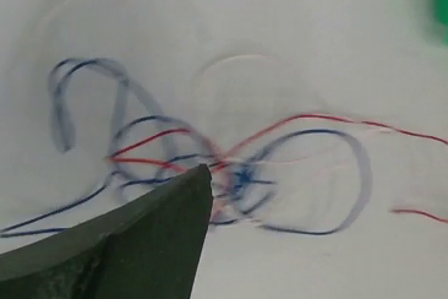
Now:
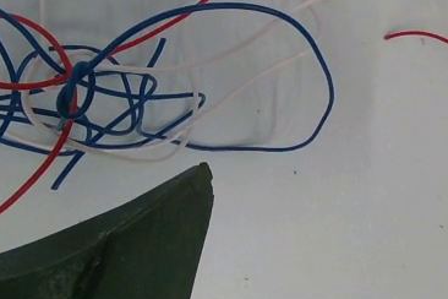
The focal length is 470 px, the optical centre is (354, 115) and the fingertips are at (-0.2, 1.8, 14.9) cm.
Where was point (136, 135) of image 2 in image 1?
[232, 213]
